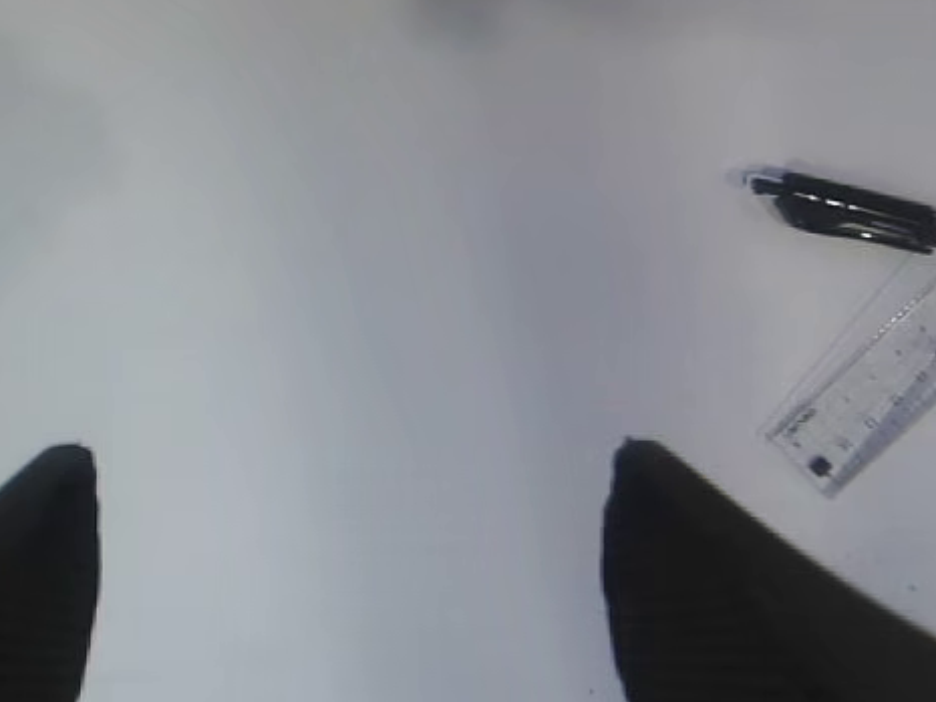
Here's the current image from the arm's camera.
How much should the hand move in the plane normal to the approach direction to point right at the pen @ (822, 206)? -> right by 0.142m, then down by 0.020m
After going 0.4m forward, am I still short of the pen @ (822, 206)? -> no
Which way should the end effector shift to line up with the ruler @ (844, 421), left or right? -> right
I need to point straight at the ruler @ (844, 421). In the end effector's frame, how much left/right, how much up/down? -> right by 0.153m, then down by 0.084m
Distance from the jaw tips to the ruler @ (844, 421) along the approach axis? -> 0.166m
